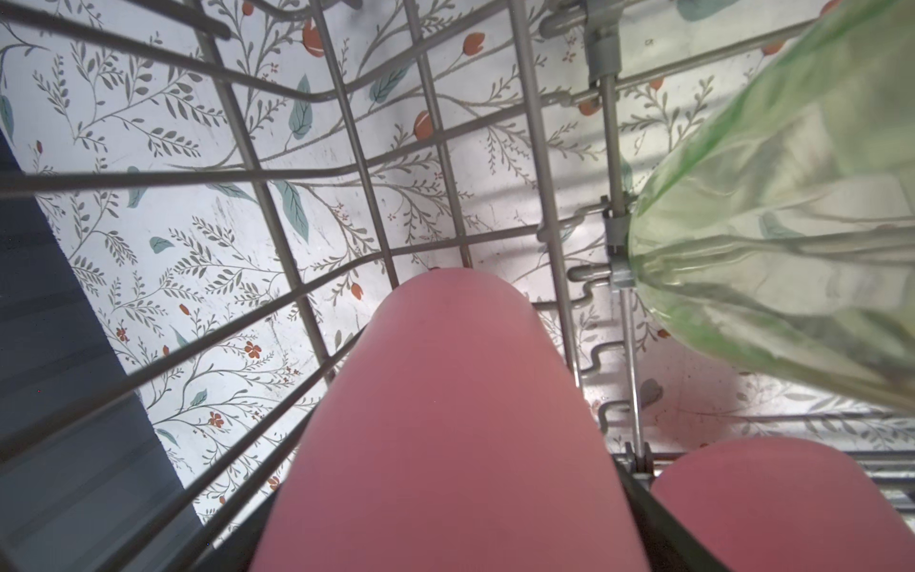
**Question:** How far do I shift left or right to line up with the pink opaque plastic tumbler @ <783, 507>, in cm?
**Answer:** Should be 11cm to the right.

